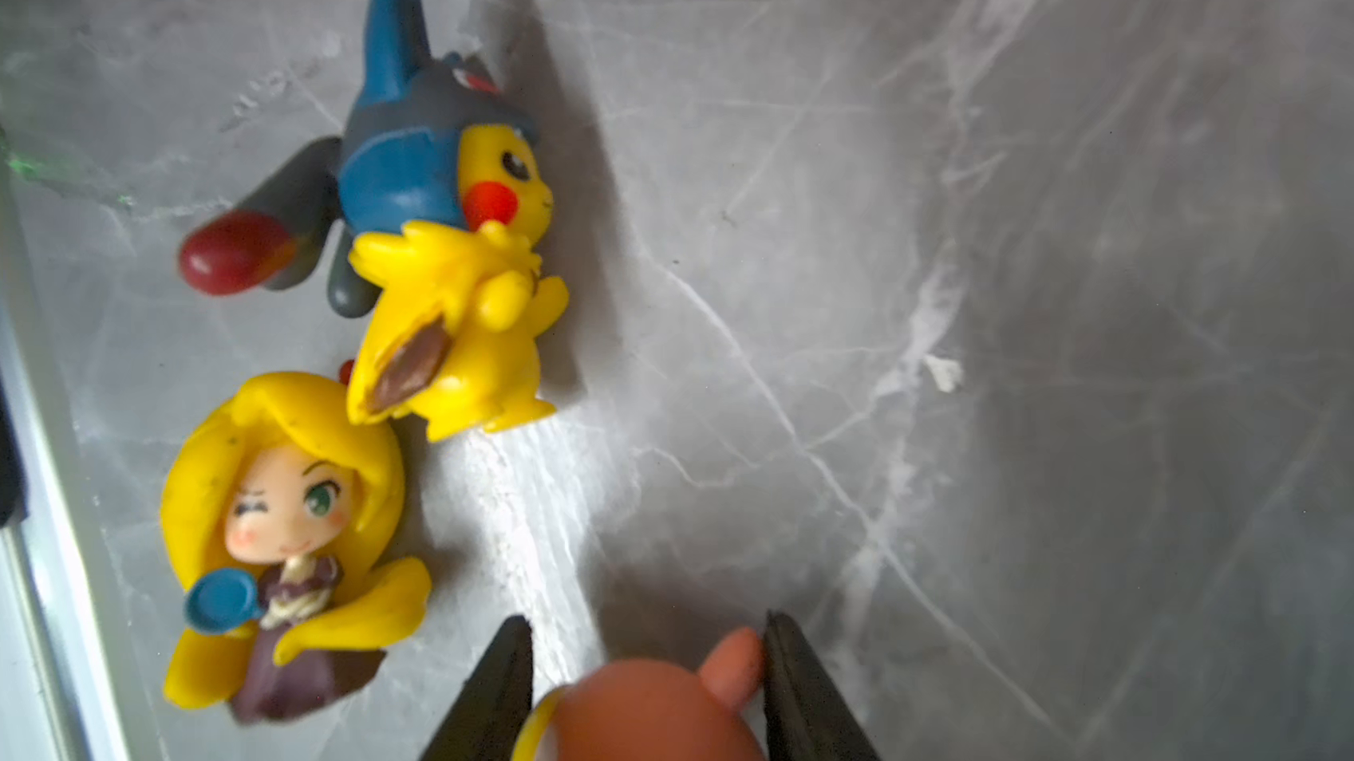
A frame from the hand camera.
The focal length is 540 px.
**Question:** How far does the yellow-haired figurine at (286, 483) lie from the point of view of this shot, in cm? Leave out the unit.
**Answer:** 9

**Question:** What would a ruler say the yellow-haired figurine at (286, 483) is, lengthwise, in cm? Leave out the unit.
**Answer:** 6

